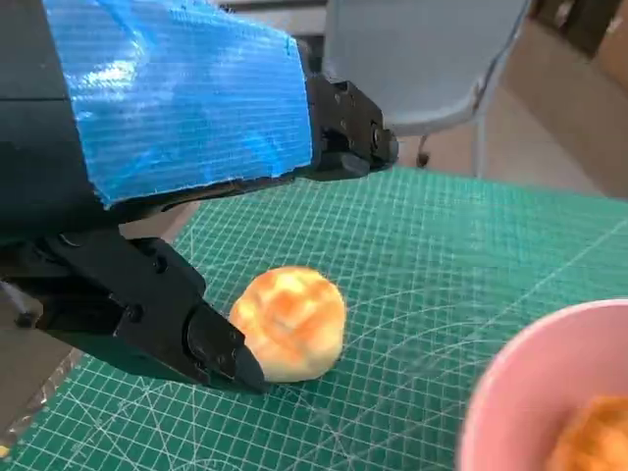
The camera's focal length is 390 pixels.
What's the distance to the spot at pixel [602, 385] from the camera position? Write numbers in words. eight inches
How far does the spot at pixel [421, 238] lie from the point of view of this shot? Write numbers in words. thirteen inches
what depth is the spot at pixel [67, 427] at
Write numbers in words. nine inches
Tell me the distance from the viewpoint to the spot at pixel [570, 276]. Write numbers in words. twelve inches
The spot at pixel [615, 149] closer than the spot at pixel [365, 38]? no
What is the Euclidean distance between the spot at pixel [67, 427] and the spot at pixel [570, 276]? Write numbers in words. fifteen inches
